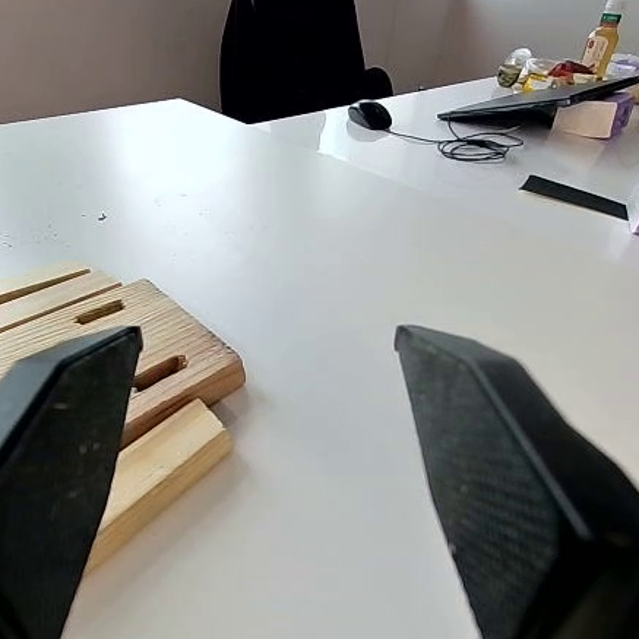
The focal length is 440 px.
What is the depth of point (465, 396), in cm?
7.3
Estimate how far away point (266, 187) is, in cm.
58.8
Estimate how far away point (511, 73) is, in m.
1.116
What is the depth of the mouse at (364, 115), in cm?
84.8
